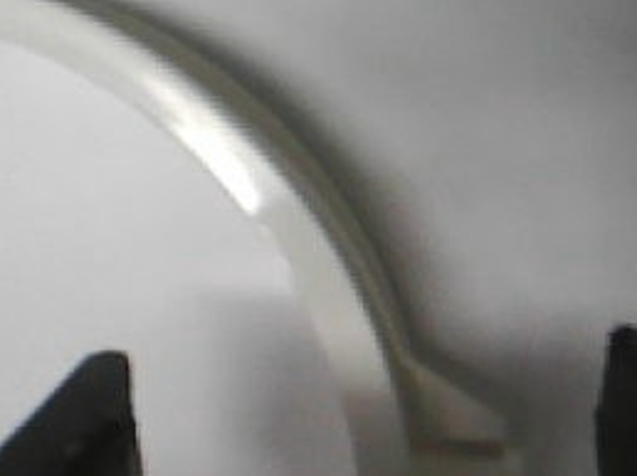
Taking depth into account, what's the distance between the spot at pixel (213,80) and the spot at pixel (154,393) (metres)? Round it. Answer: 0.04
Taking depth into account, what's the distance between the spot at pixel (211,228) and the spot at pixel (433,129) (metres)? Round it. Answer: 0.03
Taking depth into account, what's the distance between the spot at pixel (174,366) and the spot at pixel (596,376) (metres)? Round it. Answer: 0.05
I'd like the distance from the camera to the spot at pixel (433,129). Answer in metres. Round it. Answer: 0.14
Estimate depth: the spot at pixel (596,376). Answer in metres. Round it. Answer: 0.14
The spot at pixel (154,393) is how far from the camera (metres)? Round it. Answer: 0.16
